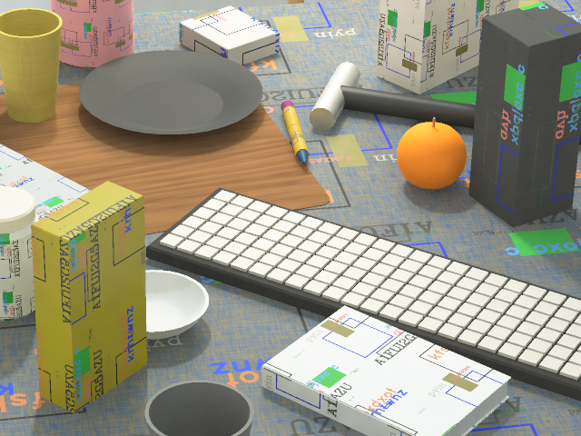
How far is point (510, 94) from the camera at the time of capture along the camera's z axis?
6.167ft

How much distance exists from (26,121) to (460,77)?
475 millimetres

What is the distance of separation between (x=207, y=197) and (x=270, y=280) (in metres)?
0.16

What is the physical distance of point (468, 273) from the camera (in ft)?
6.00

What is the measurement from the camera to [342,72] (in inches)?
84.71

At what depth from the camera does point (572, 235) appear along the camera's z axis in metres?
1.92

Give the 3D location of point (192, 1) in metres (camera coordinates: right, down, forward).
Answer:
(-0.194, -0.427, 3.988)

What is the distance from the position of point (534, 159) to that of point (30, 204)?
1.588ft

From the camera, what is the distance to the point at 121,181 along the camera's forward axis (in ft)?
6.54

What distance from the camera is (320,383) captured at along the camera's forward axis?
1.67m

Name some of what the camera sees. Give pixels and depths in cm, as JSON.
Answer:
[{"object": "marker", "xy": [295, 132], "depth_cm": 206.0}, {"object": "hammer", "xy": [383, 103], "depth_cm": 210.9}]

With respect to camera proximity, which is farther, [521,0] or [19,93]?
[521,0]

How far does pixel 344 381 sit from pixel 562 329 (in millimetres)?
211

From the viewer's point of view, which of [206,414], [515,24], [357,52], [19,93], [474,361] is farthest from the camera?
[357,52]

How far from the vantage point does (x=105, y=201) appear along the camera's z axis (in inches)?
64.19

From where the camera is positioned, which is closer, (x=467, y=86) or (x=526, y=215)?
(x=526, y=215)

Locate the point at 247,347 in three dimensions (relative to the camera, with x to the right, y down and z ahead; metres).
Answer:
(-0.037, 0.112, 1.752)

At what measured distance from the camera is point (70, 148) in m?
2.05
